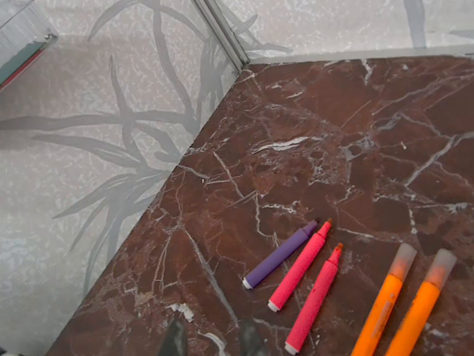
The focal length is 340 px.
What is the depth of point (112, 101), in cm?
65.8
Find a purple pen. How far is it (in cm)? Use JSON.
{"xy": [301, 236], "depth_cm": 41.9}
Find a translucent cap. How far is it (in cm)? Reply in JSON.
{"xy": [443, 262], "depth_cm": 31.8}
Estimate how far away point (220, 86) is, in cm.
81.8
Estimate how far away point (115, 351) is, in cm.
48.8
